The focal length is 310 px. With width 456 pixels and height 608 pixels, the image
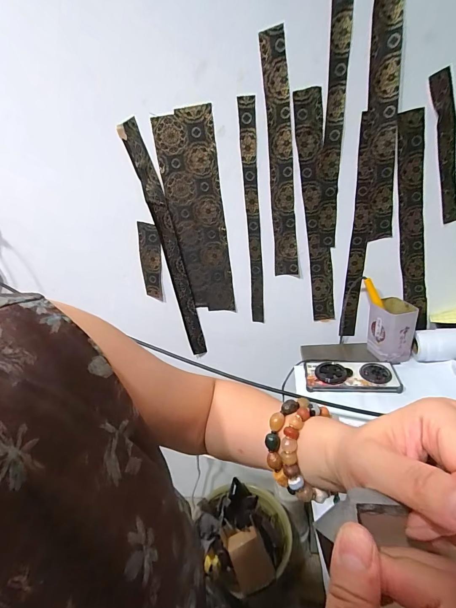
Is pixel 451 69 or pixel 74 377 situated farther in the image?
pixel 451 69

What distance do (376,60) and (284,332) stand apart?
52.1 centimetres

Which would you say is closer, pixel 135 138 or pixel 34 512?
pixel 34 512

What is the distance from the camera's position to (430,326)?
2.104 ft

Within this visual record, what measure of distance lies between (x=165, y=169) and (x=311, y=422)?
543mm

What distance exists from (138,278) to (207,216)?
22.7 centimetres

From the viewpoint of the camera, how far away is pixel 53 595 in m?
0.159

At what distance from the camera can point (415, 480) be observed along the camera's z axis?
13.4cm

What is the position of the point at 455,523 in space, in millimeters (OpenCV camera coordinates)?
(86, 83, 118)

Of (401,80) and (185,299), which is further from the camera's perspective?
(185,299)

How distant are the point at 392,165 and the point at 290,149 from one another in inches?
7.21

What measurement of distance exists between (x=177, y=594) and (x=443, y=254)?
67.9cm

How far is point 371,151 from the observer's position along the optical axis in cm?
55.2

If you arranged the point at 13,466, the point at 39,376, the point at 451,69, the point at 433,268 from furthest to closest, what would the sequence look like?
the point at 433,268, the point at 451,69, the point at 39,376, the point at 13,466

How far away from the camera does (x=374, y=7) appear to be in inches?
17.54

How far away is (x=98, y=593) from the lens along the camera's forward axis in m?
0.178

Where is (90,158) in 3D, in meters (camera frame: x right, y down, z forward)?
(-0.288, -0.304, 0.650)

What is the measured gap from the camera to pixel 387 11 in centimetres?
46.2

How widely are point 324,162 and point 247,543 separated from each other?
819 mm

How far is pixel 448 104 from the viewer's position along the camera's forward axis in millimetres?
507

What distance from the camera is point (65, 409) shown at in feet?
0.665

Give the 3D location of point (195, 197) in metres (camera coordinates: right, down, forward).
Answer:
(-0.066, -0.215, 0.624)

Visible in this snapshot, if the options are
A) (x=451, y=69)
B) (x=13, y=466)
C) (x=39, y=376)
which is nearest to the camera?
(x=13, y=466)
